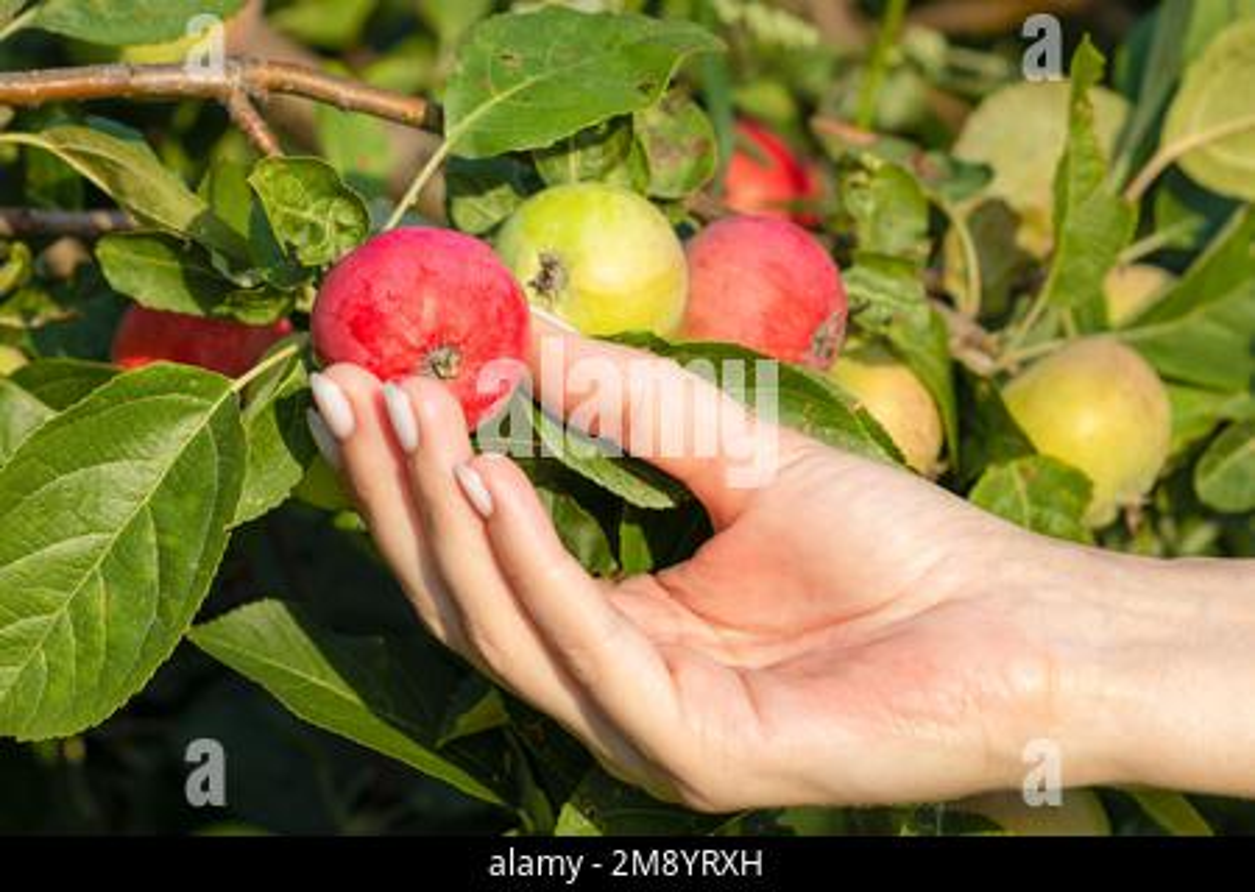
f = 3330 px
[request] Give an estimate of the overall length of the green leaf at (358, 689). Give it in cm. Use a full sentence.
[reply] Lengthwise, the green leaf at (358, 689) comes in at around 8.3 cm.
[request] Camera distance of the green leaf at (358, 689)? Give it in cm. Use a full sentence.
[reply] The distance between the lens and the green leaf at (358, 689) is 83.1 cm.
[request] What is the true 3D distance from the green leaf at (358, 689) to the green apple at (598, 260)? Give it in cm. Use a full sentence.
[reply] The actual distance between the green leaf at (358, 689) and the green apple at (598, 260) is close to 13.3 cm.
